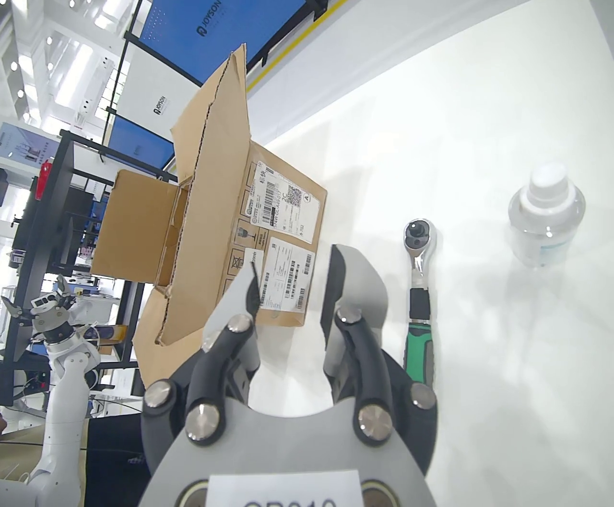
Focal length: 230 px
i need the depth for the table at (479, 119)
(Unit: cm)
about 25.0 centimeters
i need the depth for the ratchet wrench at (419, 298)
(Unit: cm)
about 25.1 centimeters
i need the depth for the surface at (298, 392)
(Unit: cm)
about 36.1 centimeters
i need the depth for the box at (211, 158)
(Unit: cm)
about 22.7 centimeters
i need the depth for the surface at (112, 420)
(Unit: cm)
about 68.8 centimeters
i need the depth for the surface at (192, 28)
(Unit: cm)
about 195.9 centimeters
